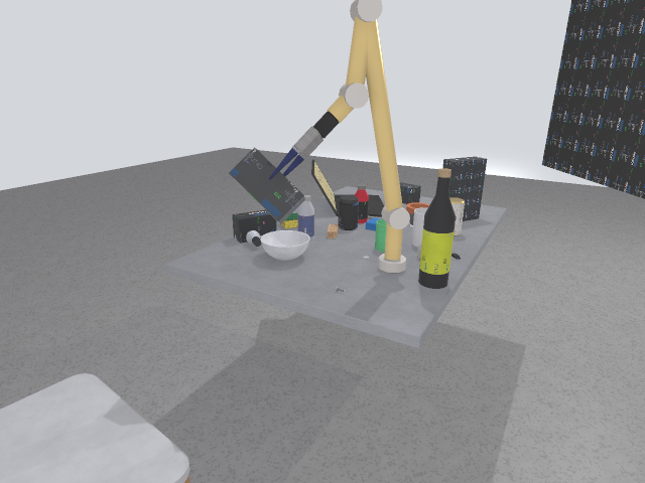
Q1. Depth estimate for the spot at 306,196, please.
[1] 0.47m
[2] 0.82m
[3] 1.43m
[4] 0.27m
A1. 3

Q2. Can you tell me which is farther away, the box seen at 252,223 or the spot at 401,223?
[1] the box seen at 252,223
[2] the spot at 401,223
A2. 1

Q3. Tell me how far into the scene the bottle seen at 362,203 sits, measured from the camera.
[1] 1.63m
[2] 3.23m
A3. 1

